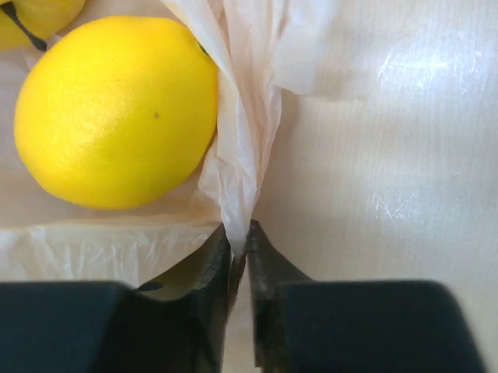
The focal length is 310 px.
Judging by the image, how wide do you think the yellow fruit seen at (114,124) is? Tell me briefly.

Probably around 73 millimetres.

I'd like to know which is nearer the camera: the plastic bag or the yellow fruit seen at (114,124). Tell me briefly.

Looks like the yellow fruit.

